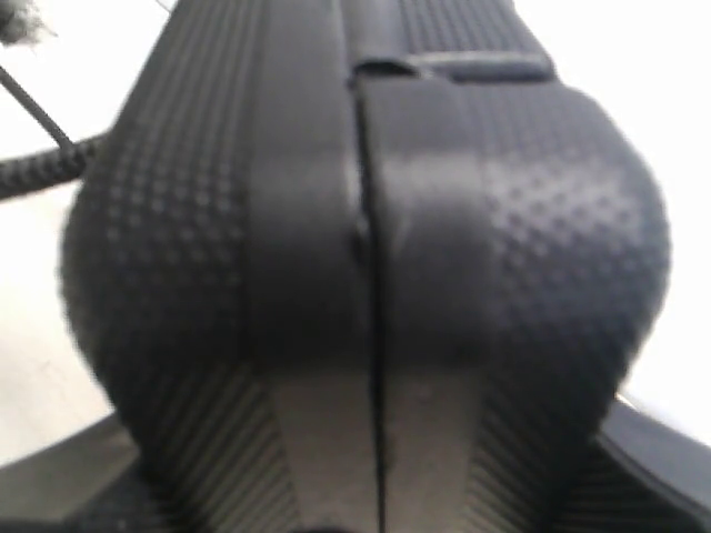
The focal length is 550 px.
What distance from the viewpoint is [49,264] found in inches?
10.19

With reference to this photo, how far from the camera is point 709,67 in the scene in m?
0.312

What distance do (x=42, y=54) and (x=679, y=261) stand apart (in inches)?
17.36

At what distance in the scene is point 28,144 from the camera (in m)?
0.308

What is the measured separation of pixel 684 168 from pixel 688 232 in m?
0.040

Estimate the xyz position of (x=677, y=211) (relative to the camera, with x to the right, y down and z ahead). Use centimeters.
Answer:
(19.9, -2.1, 34.1)

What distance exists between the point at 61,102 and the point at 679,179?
384 millimetres

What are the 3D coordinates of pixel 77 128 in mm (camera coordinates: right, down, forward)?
(-168, -71, 336)

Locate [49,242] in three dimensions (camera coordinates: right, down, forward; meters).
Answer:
(-0.148, -0.001, 0.268)

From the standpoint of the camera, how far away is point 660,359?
0.376m

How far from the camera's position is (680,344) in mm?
364

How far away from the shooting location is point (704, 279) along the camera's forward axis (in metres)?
0.343

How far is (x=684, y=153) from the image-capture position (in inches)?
12.97

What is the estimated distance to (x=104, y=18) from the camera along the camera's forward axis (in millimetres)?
454

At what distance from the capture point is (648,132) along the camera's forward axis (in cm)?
33.9
